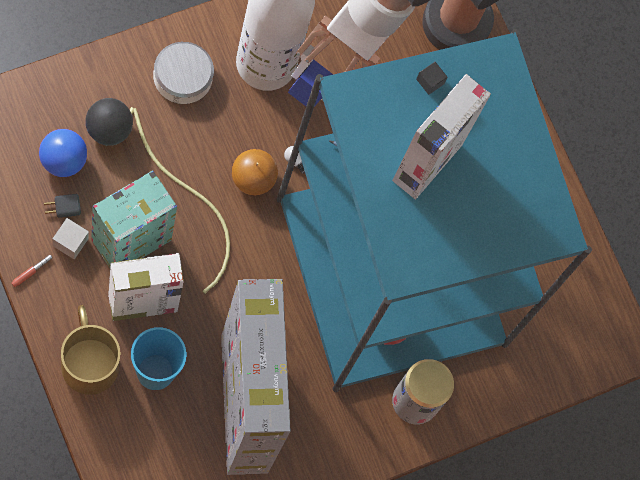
By my estimate, the spot at pixel (163, 290) is 2.68 m from the camera.
The depth at the box seen at (145, 287) is 2.65 m.
Of the spot at pixel (434, 357) and the block seen at (431, 78), the more remote from the camera is the spot at pixel (434, 357).
The distance between the lens and the can seen at (423, 391) is 2.69 m.
Checking the spot at pixel (93, 355) against the spot at pixel (191, 0), the farther from the camera turns out to be the spot at pixel (191, 0).
The spot at pixel (244, 46) is at a depth of 2.82 m.
